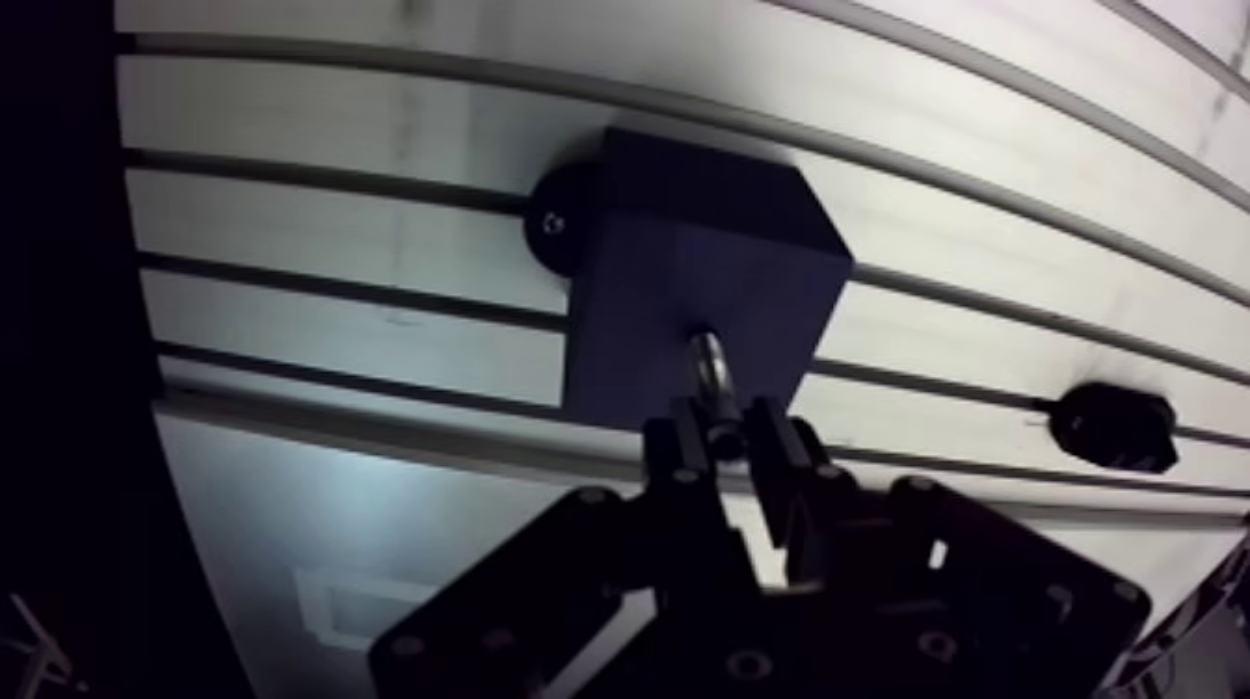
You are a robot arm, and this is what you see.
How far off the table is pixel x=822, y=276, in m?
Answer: 0.070 m.
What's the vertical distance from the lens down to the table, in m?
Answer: 0.244 m.
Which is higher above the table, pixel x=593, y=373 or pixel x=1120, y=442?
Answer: Pixel x=593, y=373.
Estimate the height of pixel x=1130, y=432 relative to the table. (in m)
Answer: 0.025 m.
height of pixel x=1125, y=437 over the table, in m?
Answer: 0.027 m.
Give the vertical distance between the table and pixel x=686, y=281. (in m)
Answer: 0.070 m.
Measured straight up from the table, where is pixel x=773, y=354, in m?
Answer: 0.070 m.
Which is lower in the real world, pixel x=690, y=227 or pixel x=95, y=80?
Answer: Pixel x=95, y=80.
